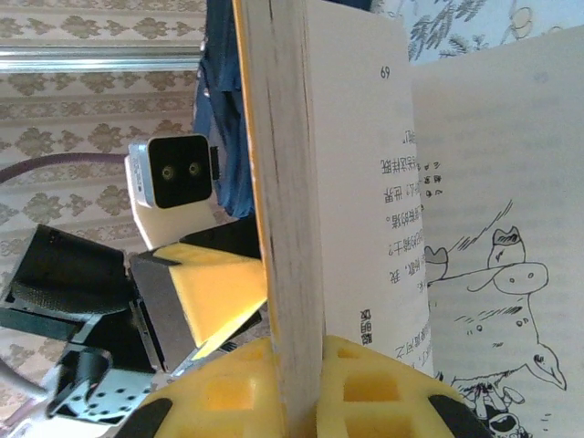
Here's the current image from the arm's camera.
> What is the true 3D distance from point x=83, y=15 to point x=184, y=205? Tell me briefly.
From point x=83, y=15 to point x=184, y=205 it is 70 cm.
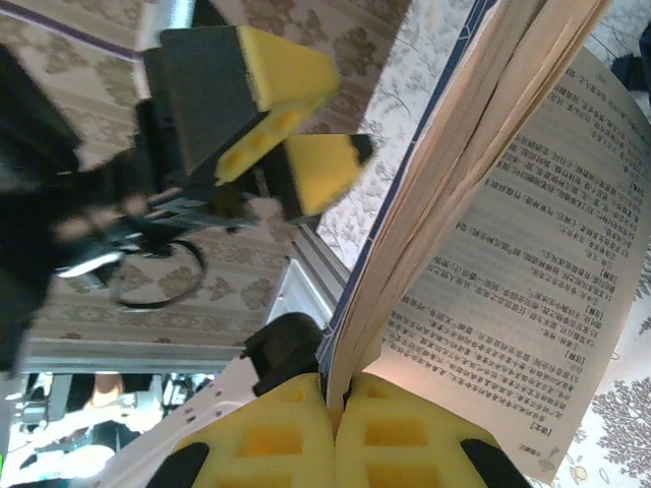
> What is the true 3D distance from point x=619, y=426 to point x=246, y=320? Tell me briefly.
From point x=619, y=426 to point x=246, y=320 it is 58 cm.
